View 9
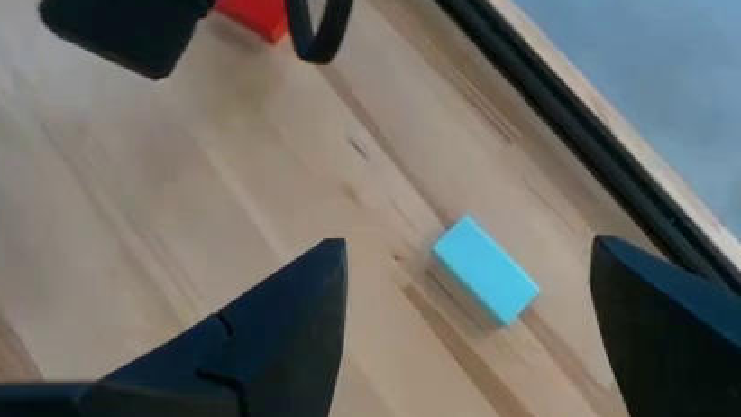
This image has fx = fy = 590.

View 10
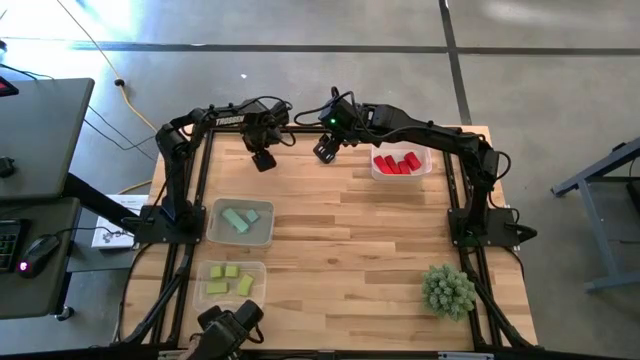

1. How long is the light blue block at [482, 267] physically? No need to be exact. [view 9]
0.06 m.
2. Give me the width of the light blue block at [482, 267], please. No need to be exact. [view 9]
0.03 m.
